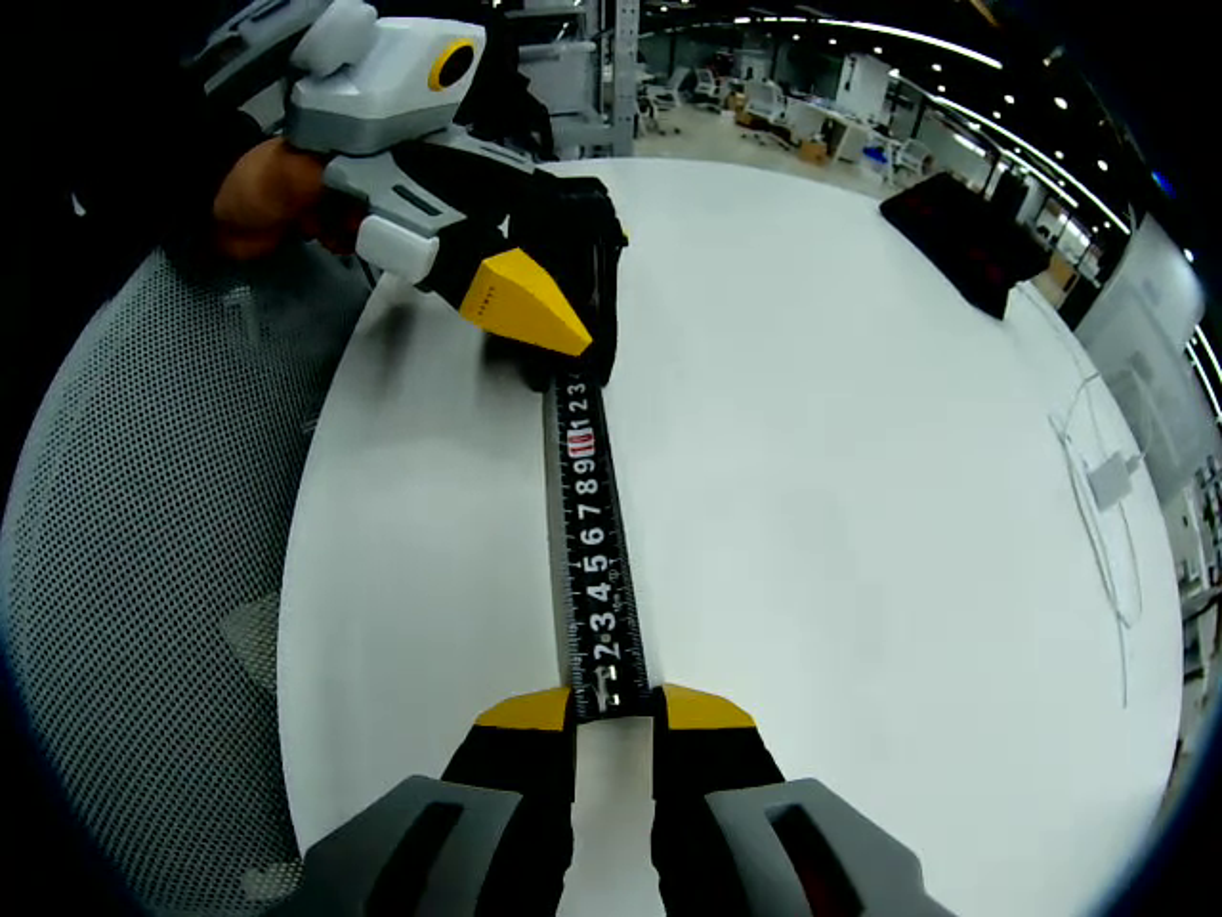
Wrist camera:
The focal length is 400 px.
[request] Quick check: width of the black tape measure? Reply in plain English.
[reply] 19 mm wide.
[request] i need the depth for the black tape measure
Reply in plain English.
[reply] About 109 mm.
